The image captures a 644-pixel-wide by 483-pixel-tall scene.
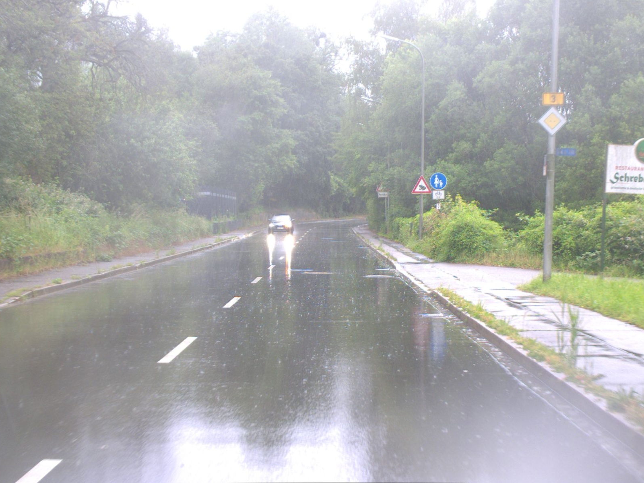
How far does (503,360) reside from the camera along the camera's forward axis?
17.3 metres

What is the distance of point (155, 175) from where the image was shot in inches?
2306

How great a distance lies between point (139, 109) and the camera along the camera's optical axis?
5733 centimetres

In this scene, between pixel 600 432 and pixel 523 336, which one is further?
pixel 523 336

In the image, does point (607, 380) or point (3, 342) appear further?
point (3, 342)

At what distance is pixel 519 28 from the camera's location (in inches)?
2919

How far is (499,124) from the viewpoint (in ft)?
232

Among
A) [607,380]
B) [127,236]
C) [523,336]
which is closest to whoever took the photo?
[607,380]

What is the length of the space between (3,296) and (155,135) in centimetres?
3468

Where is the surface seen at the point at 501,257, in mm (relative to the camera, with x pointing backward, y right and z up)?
(-41195, 5365, -484)

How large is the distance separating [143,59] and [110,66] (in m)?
2.35

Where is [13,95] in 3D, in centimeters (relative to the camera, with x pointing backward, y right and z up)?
(-3355, -748, 352)

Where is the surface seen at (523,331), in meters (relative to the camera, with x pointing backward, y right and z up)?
(-16.67, 2.44, -1.08)

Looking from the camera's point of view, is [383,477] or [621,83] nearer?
[383,477]

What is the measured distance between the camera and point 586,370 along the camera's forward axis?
12.2 m

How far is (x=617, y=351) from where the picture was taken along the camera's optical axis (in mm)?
14253

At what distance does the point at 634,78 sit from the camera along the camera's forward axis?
66.2 meters

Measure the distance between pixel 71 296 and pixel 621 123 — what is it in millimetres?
41178

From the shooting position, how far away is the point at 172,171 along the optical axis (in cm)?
5657

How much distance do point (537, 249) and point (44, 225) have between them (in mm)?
14425

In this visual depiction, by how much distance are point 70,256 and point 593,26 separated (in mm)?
39843

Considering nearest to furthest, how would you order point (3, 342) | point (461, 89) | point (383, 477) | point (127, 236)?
point (383, 477) → point (3, 342) → point (127, 236) → point (461, 89)

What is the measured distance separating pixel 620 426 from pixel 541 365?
13.1 ft
